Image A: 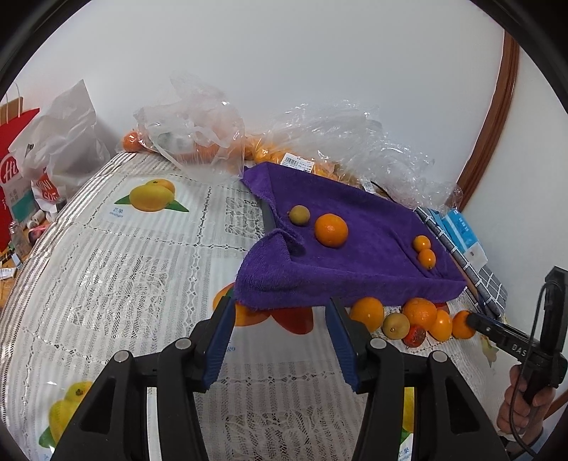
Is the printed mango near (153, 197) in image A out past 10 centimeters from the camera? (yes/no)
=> yes
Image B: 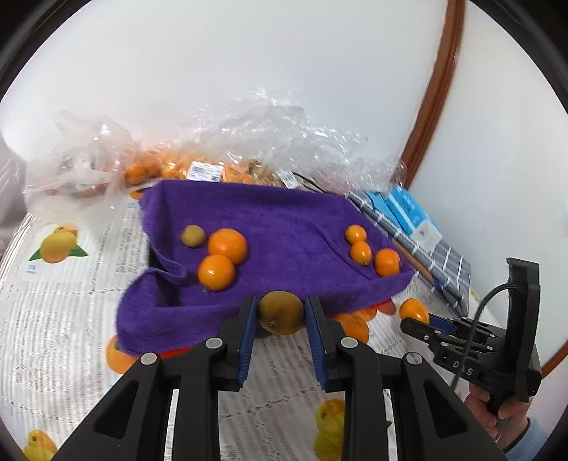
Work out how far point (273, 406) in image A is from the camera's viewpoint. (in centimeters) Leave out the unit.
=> 11.0
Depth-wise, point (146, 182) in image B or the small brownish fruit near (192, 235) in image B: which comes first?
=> small brownish fruit near (192, 235) in image B
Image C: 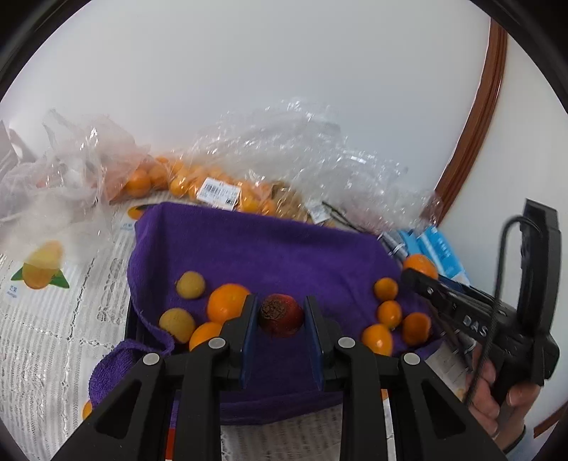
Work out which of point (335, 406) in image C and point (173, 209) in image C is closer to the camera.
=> point (335, 406) in image C
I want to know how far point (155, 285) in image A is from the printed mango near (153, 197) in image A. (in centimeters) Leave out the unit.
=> 12.2
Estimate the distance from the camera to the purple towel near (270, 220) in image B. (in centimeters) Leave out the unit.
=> 31.9
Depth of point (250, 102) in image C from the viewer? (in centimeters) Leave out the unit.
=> 31.2
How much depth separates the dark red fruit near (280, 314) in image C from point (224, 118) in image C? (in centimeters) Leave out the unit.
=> 20.2
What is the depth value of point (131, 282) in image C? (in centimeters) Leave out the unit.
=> 13.2
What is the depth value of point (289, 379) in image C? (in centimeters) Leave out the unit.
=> 15.3
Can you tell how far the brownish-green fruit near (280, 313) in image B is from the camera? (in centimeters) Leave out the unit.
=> 11.1
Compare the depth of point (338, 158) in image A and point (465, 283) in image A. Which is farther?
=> point (338, 158) in image A
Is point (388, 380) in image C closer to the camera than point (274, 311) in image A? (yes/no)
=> yes
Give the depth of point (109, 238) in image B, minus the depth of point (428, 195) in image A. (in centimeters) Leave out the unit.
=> -33.4
